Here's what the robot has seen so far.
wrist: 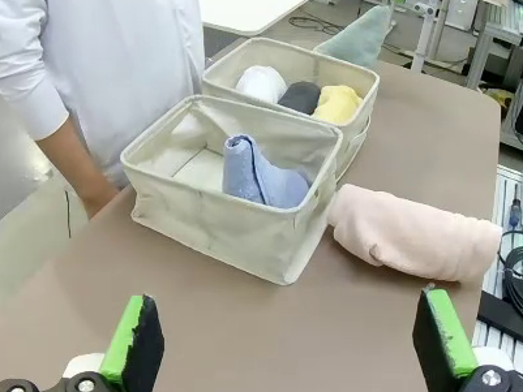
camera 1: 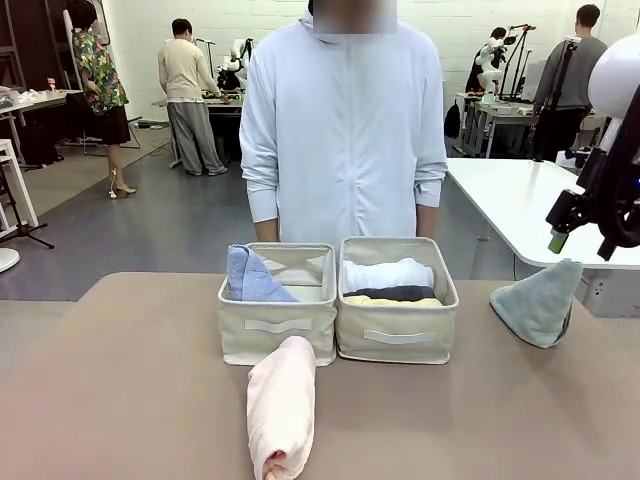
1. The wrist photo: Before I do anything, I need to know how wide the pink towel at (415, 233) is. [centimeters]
10.2 cm
